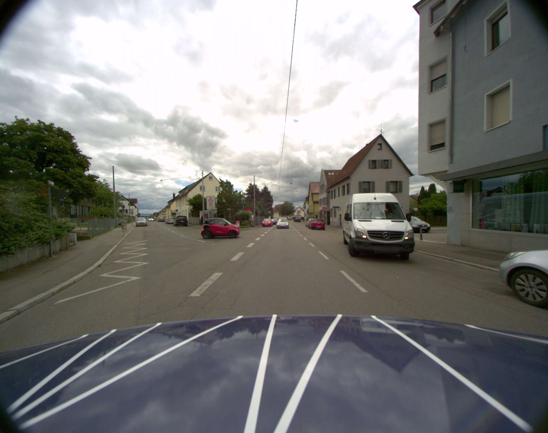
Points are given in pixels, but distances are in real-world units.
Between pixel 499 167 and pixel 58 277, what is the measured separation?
1455 centimetres

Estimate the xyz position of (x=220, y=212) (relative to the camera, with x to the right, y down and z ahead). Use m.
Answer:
(-8.49, -0.97, 30.11)

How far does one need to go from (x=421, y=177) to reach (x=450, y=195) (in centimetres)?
226

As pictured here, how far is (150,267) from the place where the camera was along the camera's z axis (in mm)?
6917

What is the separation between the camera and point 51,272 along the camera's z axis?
20.4 ft

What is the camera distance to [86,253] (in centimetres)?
938

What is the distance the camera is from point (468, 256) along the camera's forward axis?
7.41 metres

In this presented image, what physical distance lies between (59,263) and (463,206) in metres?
17.2

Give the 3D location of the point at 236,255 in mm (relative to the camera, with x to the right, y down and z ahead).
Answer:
(-1683, 1617, 8477)

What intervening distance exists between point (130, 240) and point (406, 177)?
2952 centimetres

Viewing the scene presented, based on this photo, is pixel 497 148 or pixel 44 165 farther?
pixel 44 165

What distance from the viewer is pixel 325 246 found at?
1060 cm

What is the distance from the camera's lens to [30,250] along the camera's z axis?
701 cm

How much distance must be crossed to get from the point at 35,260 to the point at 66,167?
19.8 m

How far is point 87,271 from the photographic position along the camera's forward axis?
6.33 meters

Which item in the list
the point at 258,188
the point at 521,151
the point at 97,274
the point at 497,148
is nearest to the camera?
the point at 97,274

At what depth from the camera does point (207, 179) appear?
4653 centimetres

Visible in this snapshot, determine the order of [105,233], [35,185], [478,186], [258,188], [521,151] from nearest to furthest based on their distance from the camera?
[521,151] → [478,186] → [35,185] → [105,233] → [258,188]

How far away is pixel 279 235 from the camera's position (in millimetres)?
16231

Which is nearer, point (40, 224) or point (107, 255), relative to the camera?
point (40, 224)

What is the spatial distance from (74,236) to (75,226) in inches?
99.0

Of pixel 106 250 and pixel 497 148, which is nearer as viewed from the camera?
pixel 497 148

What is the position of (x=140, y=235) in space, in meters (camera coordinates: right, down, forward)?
(-13.32, 1.64, 19.06)
